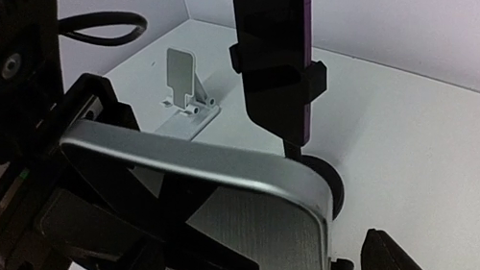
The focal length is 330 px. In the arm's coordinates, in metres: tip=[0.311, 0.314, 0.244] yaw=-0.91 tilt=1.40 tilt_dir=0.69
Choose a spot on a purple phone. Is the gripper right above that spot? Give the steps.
Purple phone: pixel (270, 53)
Spot straight below the gripper: (259, 255)
Offset right in the image ~ 0.005 m
Offset up in the image ~ 0.175 m
Image right, in the arm's axes = (cos(yaw), sin(yaw)) = (cos(-0.91), sin(-0.91)) = (0.614, -0.790)
Image up, in the arm's axes = (-sin(yaw), cos(yaw)) = (0.790, 0.614)
Move = offset right * image right + offset up * image up = 0.005 * (0.614, -0.790) + 0.175 * (0.790, 0.614) = (0.141, 0.103) m
Goal = tip + move = (0.311, 0.314) + (0.141, 0.103) = (0.452, 0.417) m
Distance to move = sqrt(0.141**2 + 0.103**2) = 0.175 m
Lined up (within 0.02 m)? 0.175 >= 0.02, so no
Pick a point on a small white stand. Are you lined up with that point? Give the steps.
Small white stand: pixel (187, 89)
Spot straight below the gripper: (259, 255)
Offset right in the image ~ -0.132 m
Offset up in the image ~ 0.346 m
Image right, in the arm's axes = (cos(yaw), sin(yaw)) = (cos(-0.91), sin(-0.91)) = (0.614, -0.790)
Image up, in the arm's axes = (-sin(yaw), cos(yaw)) = (0.790, 0.614)
Move = offset right * image right + offset up * image up = -0.132 * (0.614, -0.790) + 0.346 * (0.790, 0.614) = (0.192, 0.317) m
Goal = tip + move = (0.311, 0.314) + (0.192, 0.317) = (0.503, 0.631) m
Distance to move = sqrt(0.192**2 + 0.317**2) = 0.371 m
Lined up (within 0.02 m)? 0.371 >= 0.02, so no
